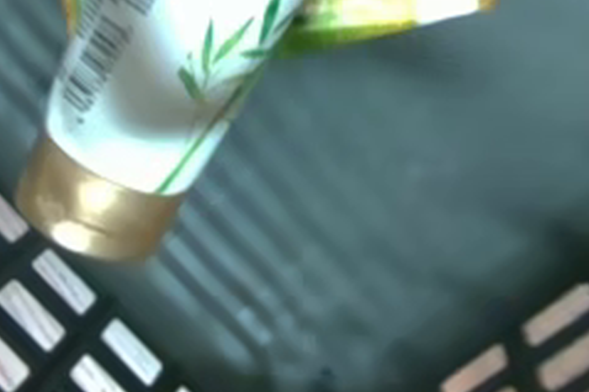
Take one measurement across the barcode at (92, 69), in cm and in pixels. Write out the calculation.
Actual size ~ 2.7 cm
Edge pixels: (72, 108), (117, 22)
Apparent size = sqrt((117 - 72)**2 + (108 - 22)**2) = 97 px
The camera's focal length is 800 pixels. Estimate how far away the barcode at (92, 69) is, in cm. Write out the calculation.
Depth = focal length * actual size / apparent size = 800 * 2.7 / 97 = 22.3 cm
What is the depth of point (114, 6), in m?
0.224
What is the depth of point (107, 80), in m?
0.222
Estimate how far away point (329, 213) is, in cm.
29.6
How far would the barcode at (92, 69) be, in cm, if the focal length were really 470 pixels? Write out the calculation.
Depth = focal length * actual size / apparent size = 470 * 2.7 / 97 = 13.1 cm
